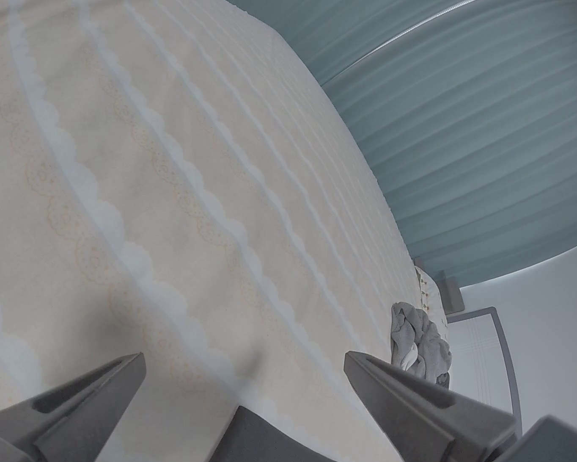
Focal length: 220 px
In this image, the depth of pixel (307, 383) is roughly 18 centimeters.
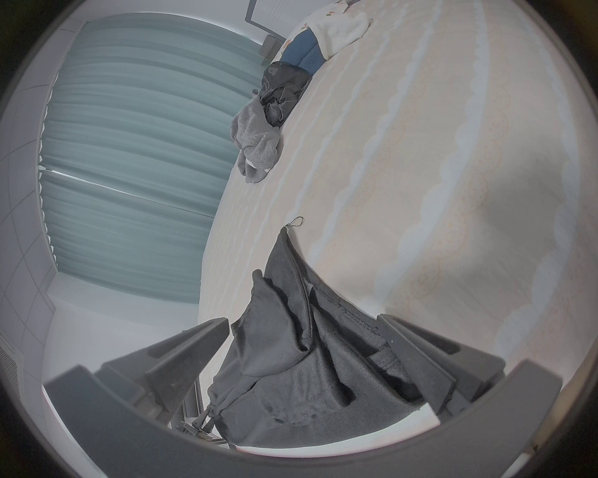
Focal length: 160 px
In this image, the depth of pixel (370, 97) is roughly 14 centimeters.
